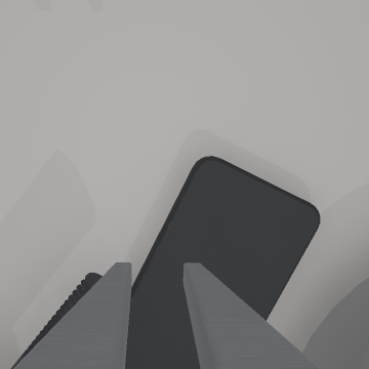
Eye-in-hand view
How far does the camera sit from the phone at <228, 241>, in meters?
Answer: 0.194 m
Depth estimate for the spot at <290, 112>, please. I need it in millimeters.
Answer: 197 mm
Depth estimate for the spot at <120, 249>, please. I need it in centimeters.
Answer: 19.7 cm
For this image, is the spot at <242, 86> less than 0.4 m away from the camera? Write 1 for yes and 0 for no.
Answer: 1
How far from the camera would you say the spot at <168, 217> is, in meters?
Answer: 0.191 m
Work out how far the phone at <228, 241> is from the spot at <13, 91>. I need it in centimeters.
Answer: 12.9 cm
